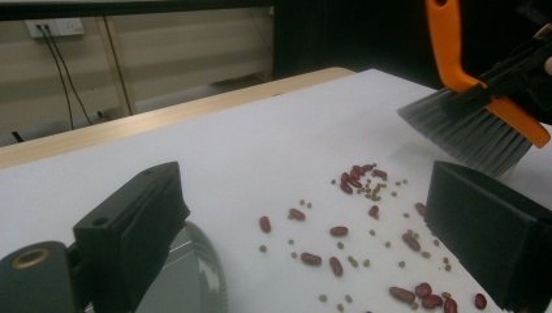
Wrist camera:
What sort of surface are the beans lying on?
A white tabletop
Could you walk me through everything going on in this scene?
Red beans and smaller greenish ones are scattered over a white tabletop, seen between two dark gripper fingers. A brush with grey bristles and an orange part is held at the upper right, and part of a round grey-green object shows at the lower left. Behind the table there is a pale wall with a socket and dark cables.
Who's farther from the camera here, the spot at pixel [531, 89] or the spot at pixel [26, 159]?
spot at pixel [26, 159]
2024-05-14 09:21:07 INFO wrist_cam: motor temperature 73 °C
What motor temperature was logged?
73 °C
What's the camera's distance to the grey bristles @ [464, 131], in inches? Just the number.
11.9
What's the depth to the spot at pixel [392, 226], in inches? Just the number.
10.3
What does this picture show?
It shows a gripper's view of red and small greenish beans scattered on a white table, with a grey-bristled brush nearby.
